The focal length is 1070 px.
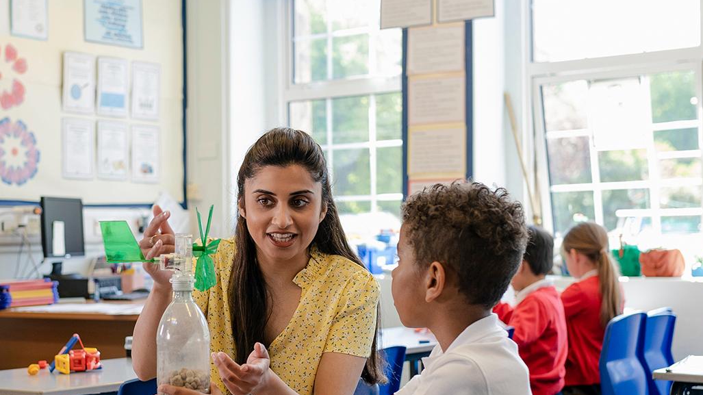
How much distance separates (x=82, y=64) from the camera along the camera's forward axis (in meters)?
6.00

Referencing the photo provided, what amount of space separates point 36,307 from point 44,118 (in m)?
1.41

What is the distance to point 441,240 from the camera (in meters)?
1.57

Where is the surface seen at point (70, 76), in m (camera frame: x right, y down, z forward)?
(-1.58, -0.68, 5.93)

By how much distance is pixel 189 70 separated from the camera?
21.8ft

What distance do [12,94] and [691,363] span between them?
12.7 ft

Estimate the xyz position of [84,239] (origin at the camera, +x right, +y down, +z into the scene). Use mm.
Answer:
(-1475, 229, 5805)

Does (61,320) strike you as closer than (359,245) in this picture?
Yes

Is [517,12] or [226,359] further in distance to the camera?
[517,12]

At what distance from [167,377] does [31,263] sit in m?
4.38

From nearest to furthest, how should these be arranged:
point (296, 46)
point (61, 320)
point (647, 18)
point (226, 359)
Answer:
point (226, 359) < point (61, 320) < point (647, 18) < point (296, 46)

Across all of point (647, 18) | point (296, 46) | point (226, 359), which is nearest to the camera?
point (226, 359)

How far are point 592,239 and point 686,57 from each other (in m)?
1.57

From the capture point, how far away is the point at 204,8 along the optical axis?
659 centimetres

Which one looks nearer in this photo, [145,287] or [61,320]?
[61,320]

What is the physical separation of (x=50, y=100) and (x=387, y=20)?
6.29 ft

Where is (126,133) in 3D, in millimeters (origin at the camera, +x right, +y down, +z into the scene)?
(-1328, -377, 6254)

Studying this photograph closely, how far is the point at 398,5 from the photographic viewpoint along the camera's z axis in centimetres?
593

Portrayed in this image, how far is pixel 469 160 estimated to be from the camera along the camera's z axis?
18.6 feet

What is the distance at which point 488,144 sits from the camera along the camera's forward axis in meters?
5.79

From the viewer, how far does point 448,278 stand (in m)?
1.58

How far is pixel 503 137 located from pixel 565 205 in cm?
50

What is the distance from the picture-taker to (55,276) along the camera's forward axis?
17.6 feet
